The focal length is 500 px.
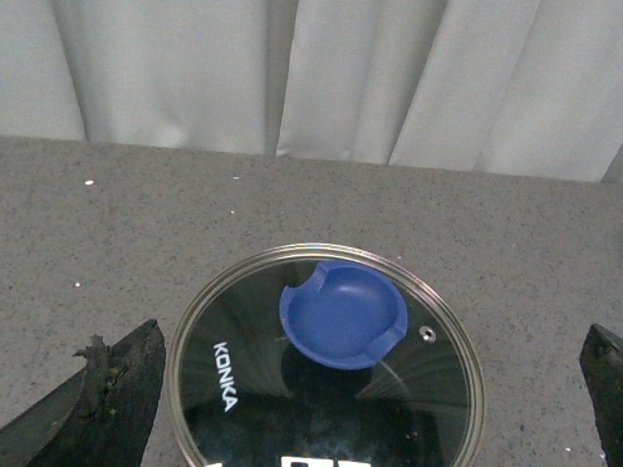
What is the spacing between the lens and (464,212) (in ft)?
1.695

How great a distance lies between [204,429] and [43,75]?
393mm

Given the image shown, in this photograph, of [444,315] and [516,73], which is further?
[516,73]

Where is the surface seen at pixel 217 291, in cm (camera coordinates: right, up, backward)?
(-5.3, -3.4, -28.8)

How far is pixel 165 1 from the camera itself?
1.405ft

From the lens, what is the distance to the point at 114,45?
46.7 cm

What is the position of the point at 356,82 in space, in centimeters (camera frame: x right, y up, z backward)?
(4.3, 14.5, -48.5)

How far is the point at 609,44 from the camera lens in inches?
18.44

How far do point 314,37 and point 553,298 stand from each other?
0.314 meters

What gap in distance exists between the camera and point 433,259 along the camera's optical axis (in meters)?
0.462

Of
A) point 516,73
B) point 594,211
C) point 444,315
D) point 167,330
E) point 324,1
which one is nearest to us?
point 444,315

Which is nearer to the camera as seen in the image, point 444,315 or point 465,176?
point 444,315

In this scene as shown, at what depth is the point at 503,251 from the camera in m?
0.481

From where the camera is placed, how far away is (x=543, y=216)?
1.736 ft

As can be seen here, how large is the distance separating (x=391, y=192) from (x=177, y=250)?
225mm

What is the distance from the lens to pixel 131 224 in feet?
1.464

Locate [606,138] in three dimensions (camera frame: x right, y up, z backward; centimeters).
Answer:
(32.9, 10.6, -55.1)

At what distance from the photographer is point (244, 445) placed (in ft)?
0.737

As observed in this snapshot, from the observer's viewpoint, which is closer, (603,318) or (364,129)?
(603,318)

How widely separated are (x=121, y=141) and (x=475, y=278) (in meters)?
0.386

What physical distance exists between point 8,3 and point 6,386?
31.0cm

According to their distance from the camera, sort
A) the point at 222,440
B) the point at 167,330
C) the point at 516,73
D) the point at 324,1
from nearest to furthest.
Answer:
1. the point at 222,440
2. the point at 167,330
3. the point at 324,1
4. the point at 516,73
